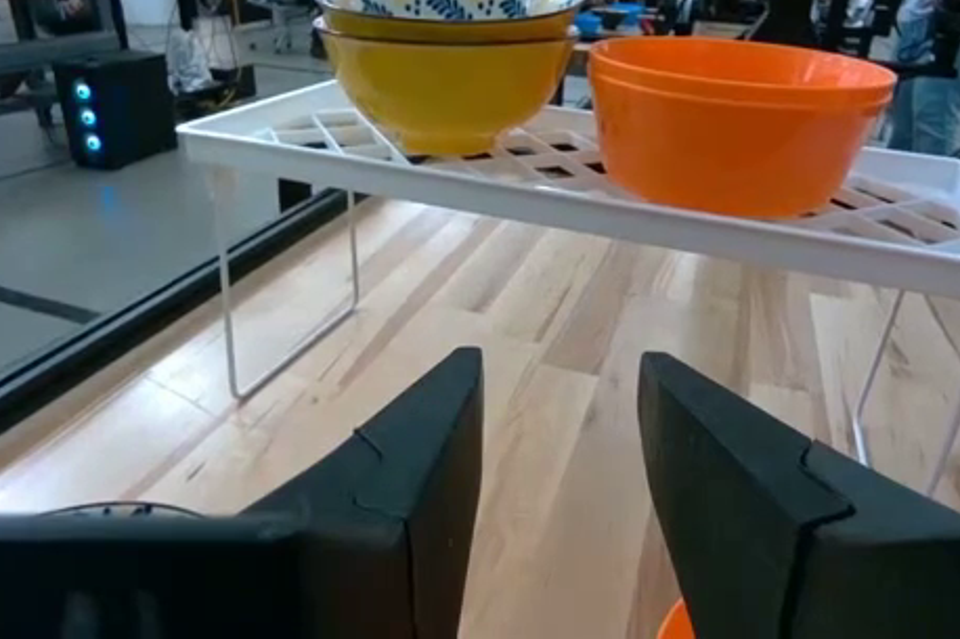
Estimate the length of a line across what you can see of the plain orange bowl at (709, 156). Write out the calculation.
Real size ≈ 9.6 cm
Edges: (599, 135), (849, 164)
Size in pixels = √((849 - 599)² + (164 - 135)²) = 252 px
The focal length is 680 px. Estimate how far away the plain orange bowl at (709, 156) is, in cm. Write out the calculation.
Depth = focal length × real size / size in pixels = 680 × 9.6 / 252 = 25.9 cm
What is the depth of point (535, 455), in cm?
35.2
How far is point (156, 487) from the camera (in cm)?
31.8
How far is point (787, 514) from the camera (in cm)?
6.3
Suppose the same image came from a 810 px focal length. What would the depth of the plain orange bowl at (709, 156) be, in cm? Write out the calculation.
Depth = focal length × real size / size in pixels = 810 × 9.6 / 252 = 30.9 cm
